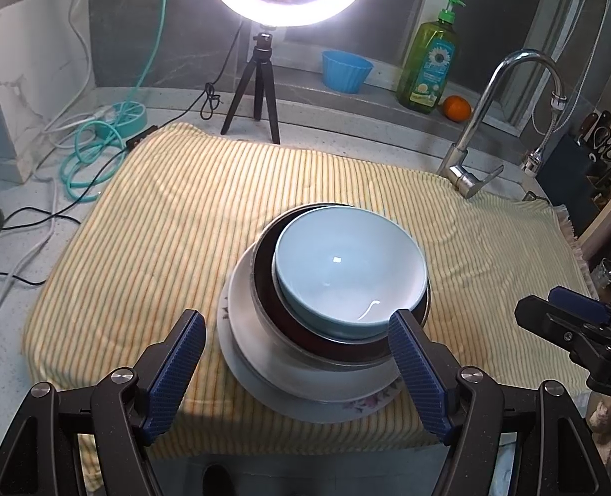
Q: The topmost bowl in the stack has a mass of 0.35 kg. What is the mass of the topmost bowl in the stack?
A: 0.35 kg
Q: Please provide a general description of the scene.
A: Several bowls and dishes are stacked on a striped cloth, with black gripper fingers visible in the foreground. Behind them are a lamp on a small tripod, a ledge holding a few household items, and a metal tap. Cables and a coiled tube lie on the left.
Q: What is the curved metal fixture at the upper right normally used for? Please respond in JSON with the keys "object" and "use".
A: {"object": "tap", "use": "dispensing water"}
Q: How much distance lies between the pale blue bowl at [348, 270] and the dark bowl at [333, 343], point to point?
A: approximately 0.052 m
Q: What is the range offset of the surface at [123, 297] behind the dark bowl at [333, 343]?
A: approximately 0.100 m
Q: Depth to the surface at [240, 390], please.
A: approximately 0.252 m
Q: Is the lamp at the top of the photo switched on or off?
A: Switched on
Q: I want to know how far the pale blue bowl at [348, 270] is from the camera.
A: approximately 0.208 m
